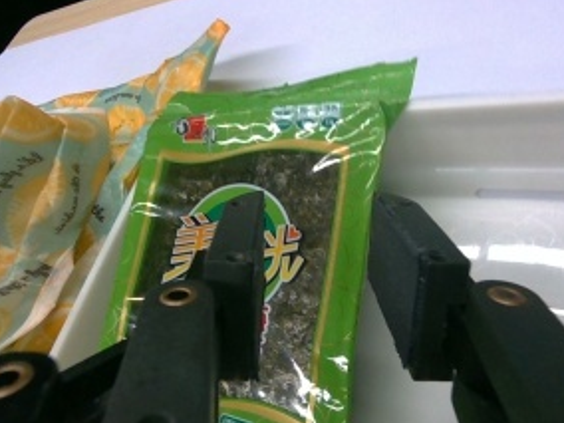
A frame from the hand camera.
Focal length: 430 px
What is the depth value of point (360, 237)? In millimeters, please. Roughly 137 millimeters.
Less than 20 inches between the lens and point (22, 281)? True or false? True.
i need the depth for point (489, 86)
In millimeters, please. Roughly 186 millimeters.
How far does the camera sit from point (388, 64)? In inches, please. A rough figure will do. Roughly 6 inches.
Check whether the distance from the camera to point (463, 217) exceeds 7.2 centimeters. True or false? True.
